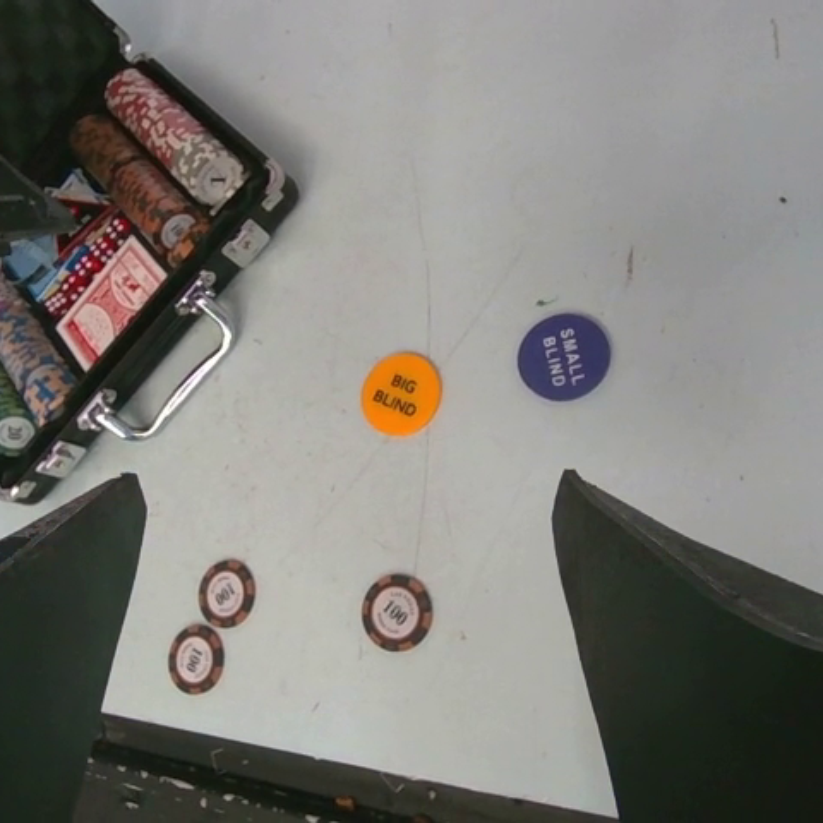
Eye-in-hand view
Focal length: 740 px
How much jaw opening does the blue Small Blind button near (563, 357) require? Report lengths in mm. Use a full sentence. The true width of the blue Small Blind button near (563, 357) is 48 millimetres.
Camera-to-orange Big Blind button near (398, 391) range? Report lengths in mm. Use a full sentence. In this image, the depth of the orange Big Blind button near (398, 391) is roughly 429 millimetres.
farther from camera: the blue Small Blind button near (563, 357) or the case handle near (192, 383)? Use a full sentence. In this photo, of the blue Small Blind button near (563, 357) and the case handle near (192, 383), the more distant one is the case handle.
